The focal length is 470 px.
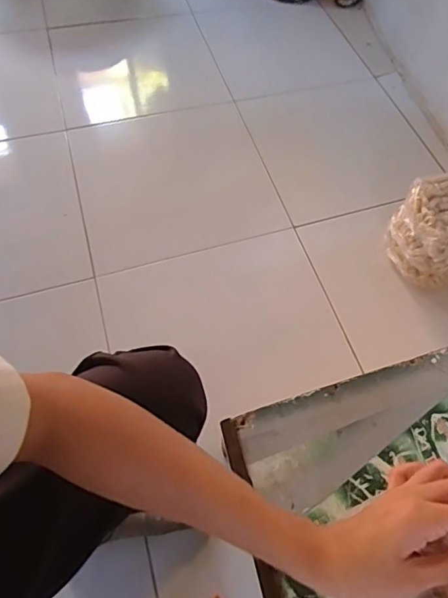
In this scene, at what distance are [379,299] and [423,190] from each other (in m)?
0.326

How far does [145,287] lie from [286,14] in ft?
3.325

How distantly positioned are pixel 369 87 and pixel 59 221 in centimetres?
85.5

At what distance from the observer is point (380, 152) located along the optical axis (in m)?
1.160

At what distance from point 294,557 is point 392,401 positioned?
1.106 ft

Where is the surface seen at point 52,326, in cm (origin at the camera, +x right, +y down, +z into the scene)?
(-30.5, 4.0, 89.2)

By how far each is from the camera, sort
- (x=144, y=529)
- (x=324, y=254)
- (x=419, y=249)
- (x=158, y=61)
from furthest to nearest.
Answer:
(x=158, y=61) → (x=324, y=254) → (x=419, y=249) → (x=144, y=529)

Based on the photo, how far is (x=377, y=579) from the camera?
0.997 feet

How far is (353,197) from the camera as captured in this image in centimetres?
122.0

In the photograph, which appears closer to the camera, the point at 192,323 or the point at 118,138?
the point at 192,323

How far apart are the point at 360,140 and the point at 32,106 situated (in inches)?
34.72

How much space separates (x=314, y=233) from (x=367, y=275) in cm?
15.8

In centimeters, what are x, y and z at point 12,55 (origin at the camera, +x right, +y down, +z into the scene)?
(-55.9, -65.6, 123.0)

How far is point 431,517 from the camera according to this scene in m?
0.306

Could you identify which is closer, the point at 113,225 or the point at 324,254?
the point at 324,254

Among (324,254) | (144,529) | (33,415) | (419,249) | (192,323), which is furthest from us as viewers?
(324,254)

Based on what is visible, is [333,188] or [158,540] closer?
[158,540]

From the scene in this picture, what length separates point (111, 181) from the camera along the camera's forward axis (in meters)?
1.193

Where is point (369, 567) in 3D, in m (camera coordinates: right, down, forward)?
(0.092, 0.163, 0.307)

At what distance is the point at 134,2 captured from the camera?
4.166 ft

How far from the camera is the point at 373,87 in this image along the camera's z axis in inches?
43.63

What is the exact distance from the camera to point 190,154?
3.723 ft

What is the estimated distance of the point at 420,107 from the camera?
3.628 feet
